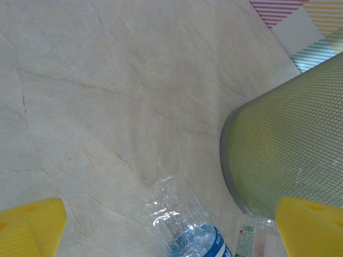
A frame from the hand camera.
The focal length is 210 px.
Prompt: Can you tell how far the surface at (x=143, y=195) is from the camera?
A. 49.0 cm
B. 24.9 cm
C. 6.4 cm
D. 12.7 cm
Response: B

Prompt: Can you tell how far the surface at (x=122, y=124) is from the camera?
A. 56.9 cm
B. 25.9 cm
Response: B

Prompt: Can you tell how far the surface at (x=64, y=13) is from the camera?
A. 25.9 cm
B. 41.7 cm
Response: A

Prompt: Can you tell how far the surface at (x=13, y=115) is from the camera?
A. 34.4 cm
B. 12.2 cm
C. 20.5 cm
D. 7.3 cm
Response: C

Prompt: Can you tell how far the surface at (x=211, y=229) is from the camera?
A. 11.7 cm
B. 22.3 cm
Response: B

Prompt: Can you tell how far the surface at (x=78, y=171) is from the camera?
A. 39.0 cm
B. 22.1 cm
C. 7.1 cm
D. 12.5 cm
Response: B

